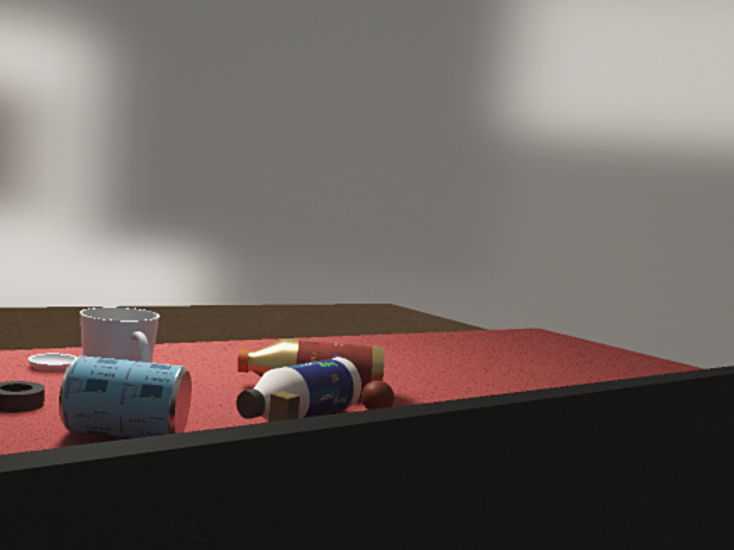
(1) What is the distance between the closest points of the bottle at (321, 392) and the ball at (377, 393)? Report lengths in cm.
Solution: 0.6 centimetres
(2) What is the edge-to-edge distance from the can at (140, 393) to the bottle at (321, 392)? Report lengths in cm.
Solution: 4.7 centimetres
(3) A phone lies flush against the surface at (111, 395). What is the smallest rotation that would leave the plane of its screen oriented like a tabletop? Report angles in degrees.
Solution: 71°
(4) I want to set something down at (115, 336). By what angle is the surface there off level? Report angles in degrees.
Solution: 85°
